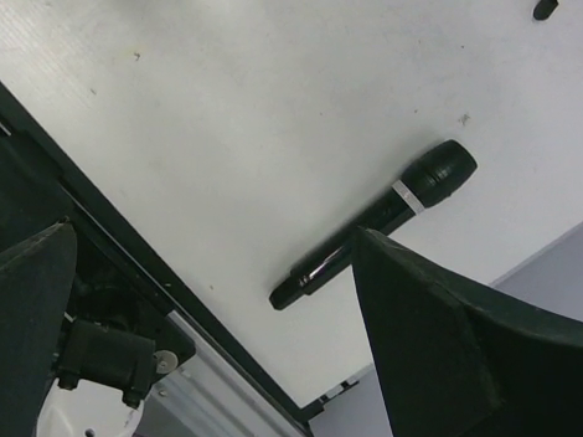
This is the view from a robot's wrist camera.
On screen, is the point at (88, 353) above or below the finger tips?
In the photo, the point at (88, 353) is below the finger tips.
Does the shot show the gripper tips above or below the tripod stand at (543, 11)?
In the shot, the gripper tips are below the tripod stand at (543, 11).
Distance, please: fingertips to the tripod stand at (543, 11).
About 44 cm from the tripod stand at (543, 11).
